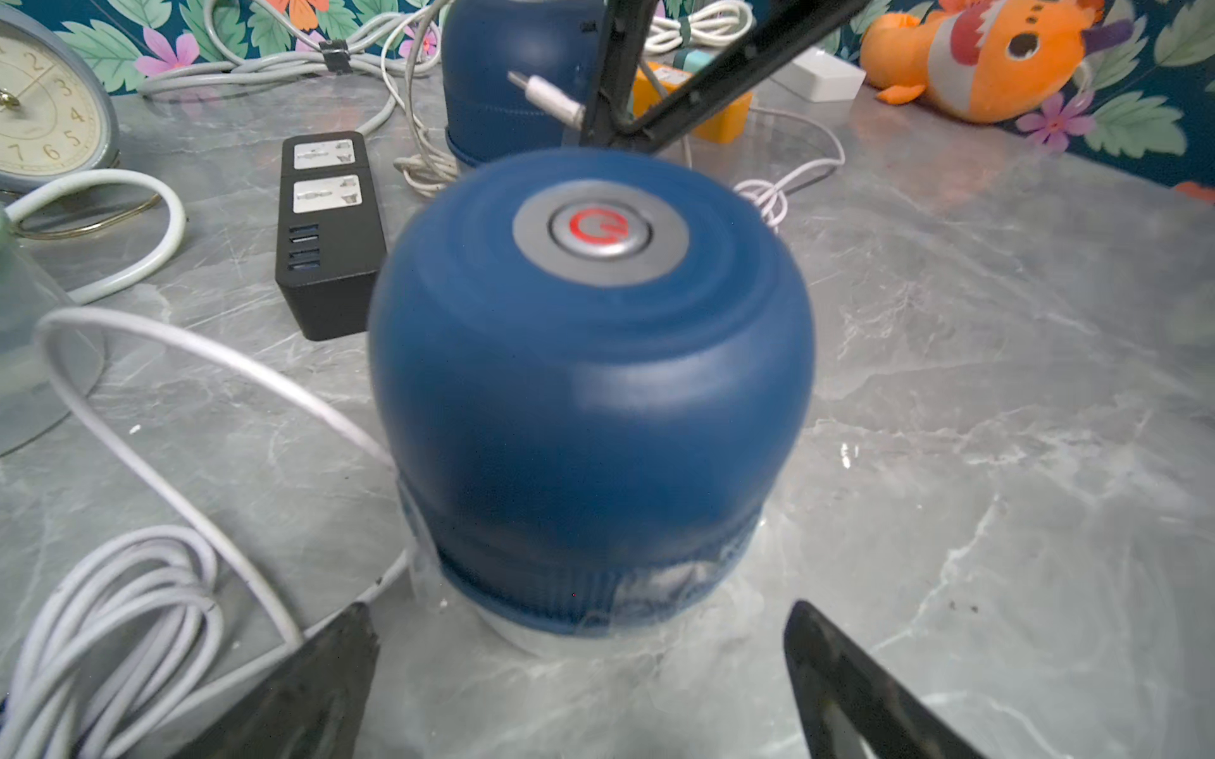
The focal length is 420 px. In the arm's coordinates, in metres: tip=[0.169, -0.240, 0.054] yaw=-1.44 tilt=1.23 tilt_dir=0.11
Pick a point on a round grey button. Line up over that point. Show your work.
Round grey button: at (597, 228)
Where the gripper would land: (579, 672)
Offset right in the image ~ -0.002 m
Offset up in the image ~ 0.038 m
Image right, in the arm's axes = (cos(yaw), sin(yaw)) = (cos(-1.44), sin(-1.44)) = (0.130, -0.991)
Image up, in the arm's axes = (-sin(yaw), cos(yaw)) = (0.991, 0.130)
Move = offset right * image right + offset up * image up = -0.002 * (0.130, -0.991) + 0.038 * (0.991, 0.130) = (0.037, 0.007) m
New position = tip + move = (0.169, -0.240) + (0.037, 0.007) = (0.206, -0.233) m
Distance to move = sqrt(0.037**2 + 0.007**2) = 0.038 m
Lined up before moving (within 0.02 m)? 0.038 >= 0.02, so no
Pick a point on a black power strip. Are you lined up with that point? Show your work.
Black power strip: at (331, 233)
Where the gripper would land: (579, 672)
Offset right in the image ~ -0.130 m
Offset up in the image ~ 0.171 m
Image right, in the arm's axes = (cos(yaw), sin(yaw)) = (cos(-1.44), sin(-1.44)) = (0.130, -0.991)
Image up, in the arm's axes = (-sin(yaw), cos(yaw)) = (0.991, 0.130)
Move = offset right * image right + offset up * image up = -0.130 * (0.130, -0.991) + 0.171 * (0.991, 0.130) = (0.153, 0.151) m
New position = tip + move = (0.169, -0.240) + (0.153, 0.151) = (0.322, -0.089) m
Distance to move = sqrt(0.153**2 + 0.151**2) = 0.215 m
Lined up (within 0.02 m)? 0.215 >= 0.02, so no
